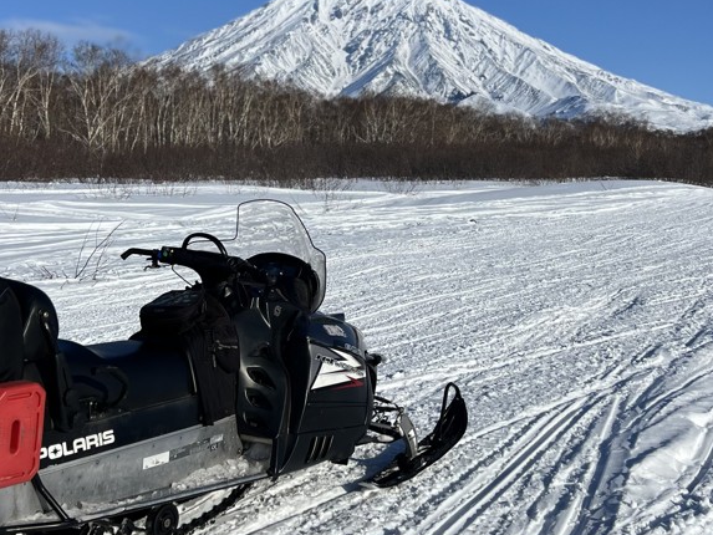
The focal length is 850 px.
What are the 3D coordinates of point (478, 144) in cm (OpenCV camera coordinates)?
(813, -816, 5691)

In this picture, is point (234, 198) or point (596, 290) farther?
point (234, 198)

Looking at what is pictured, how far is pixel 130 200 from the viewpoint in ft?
68.3

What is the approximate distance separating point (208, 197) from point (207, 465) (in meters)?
20.3

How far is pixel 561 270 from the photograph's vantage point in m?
10.6

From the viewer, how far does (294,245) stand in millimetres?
4021

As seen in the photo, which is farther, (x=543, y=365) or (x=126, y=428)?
(x=543, y=365)

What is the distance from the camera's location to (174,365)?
3.10 meters

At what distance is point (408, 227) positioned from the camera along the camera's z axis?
16.2 m

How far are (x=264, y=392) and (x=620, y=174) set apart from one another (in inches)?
1789

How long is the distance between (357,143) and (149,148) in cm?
1949

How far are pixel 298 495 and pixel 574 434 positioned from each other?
1679mm

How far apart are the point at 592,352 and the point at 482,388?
4.54ft

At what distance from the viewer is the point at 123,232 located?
13.7 metres

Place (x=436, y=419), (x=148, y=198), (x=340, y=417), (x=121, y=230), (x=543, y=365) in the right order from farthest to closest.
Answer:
(x=148, y=198) → (x=121, y=230) → (x=543, y=365) → (x=436, y=419) → (x=340, y=417)

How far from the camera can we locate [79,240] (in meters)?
12.7

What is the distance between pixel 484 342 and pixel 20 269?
5683mm

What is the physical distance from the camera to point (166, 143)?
4921 cm

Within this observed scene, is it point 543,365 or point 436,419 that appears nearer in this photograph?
point 436,419

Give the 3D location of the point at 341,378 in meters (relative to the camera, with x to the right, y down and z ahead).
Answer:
(-0.06, 0.48, 3.63)

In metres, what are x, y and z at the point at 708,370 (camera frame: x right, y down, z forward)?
(2.43, 0.71, 5.83)

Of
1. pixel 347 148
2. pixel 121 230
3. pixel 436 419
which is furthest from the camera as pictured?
pixel 347 148

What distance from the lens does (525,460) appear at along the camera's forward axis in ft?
13.6
